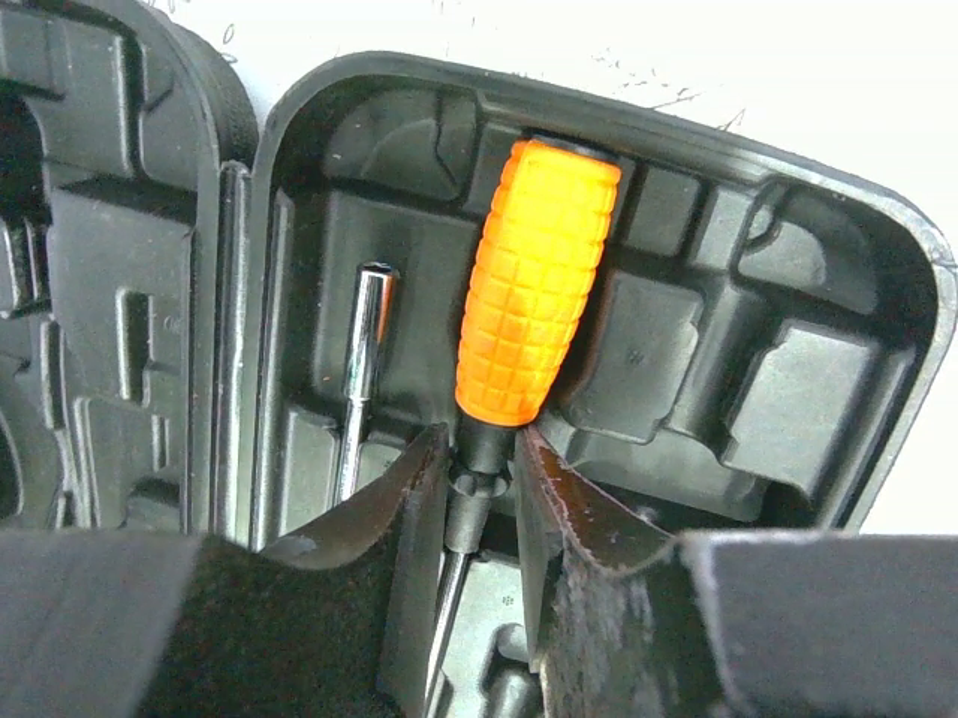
Input: Which way, left or right, should you tell someone standing behind the camera and facing the same way to turn so the case located at (767, 329) is straight ahead?
Output: right
Input: Suppose the photo fades out column by column, beginning on the left. Is the case located at (767, 329) gone before the middle of the picture?
Output: no
